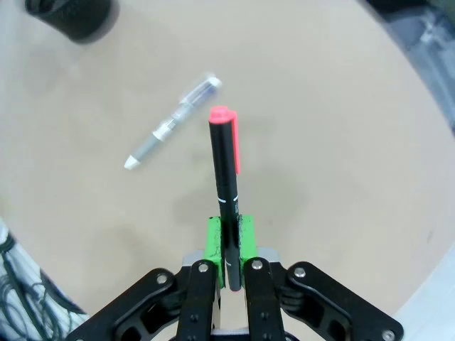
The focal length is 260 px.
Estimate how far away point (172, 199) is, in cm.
28.8
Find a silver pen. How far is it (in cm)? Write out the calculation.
Position in the image: (207, 88)
Edge pixels: (124, 166), (216, 78)
Size in the image = √((216 − 124)² + (166 − 78)²) = 127 px
Physical size ≈ 14.3 cm
Depth = focal length × physical size / size in the image = 260 × 14.3 / 127 = 29.3 cm
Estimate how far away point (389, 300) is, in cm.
32.9
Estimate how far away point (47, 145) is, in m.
0.27
